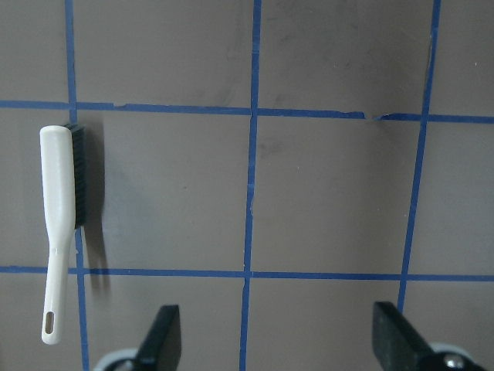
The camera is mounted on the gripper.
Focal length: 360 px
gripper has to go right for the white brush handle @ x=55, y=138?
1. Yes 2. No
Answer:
2. No
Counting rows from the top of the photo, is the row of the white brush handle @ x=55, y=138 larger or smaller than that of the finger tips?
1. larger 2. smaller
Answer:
2. smaller
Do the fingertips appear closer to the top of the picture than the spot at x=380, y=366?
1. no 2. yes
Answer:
2. yes
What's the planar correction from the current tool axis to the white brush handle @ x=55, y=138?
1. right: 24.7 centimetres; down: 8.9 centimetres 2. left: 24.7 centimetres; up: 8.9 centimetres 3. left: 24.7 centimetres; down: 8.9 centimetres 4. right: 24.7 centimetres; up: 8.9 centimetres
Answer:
2. left: 24.7 centimetres; up: 8.9 centimetres
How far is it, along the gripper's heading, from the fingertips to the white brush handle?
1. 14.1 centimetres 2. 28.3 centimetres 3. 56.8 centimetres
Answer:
2. 28.3 centimetres
